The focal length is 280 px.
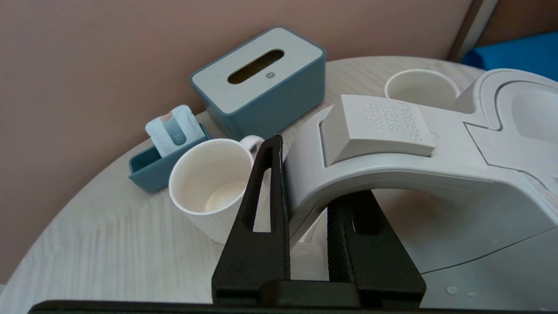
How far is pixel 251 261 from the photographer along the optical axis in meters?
0.075

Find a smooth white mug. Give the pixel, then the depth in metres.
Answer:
(209, 188), 0.354 metres

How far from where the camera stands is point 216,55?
442mm

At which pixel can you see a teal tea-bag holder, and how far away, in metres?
(152, 167), 0.382 metres

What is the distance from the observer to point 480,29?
0.626 meters

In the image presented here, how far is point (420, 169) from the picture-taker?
0.269 feet

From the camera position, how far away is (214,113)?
0.406 m

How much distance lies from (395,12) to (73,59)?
0.537 metres

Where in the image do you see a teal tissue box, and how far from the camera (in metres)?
(261, 83), 0.383 metres

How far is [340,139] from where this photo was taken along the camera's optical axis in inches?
3.30

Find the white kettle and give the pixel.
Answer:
[479, 174]

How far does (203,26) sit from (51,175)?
342mm

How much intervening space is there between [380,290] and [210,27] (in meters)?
0.424

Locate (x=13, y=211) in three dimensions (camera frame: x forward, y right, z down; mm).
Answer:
(469, -444, 84)

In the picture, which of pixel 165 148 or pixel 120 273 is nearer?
pixel 120 273

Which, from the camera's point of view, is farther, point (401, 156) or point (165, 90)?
point (165, 90)

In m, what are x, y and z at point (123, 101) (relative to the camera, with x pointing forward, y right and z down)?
(0.426, -0.236, -0.089)

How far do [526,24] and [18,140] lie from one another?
959mm

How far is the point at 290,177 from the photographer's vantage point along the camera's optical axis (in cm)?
10.8

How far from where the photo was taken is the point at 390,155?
83 mm

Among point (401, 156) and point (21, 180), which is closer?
point (401, 156)
